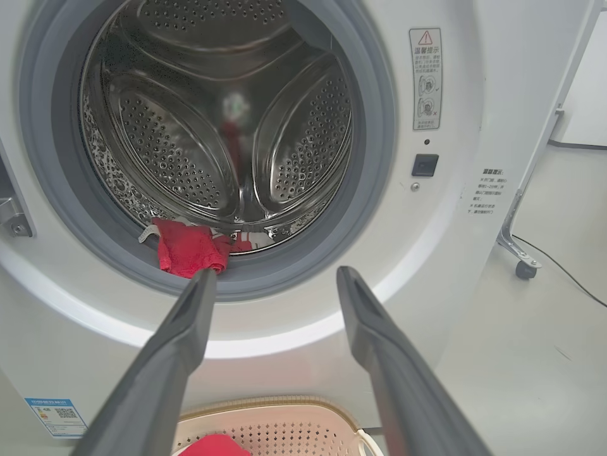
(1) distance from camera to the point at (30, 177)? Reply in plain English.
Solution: The z-distance from the camera to the point at (30, 177) is 0.249 m.
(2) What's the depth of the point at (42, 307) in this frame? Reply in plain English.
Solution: The distance from the camera to the point at (42, 307) is 0.287 m.
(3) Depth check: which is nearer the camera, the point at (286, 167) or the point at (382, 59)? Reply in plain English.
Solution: Of the point at (286, 167) and the point at (382, 59), the one in front from the camera's view is the point at (382, 59).
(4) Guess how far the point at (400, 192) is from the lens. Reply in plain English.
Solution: The camera is separated from the point at (400, 192) by 0.274 m.
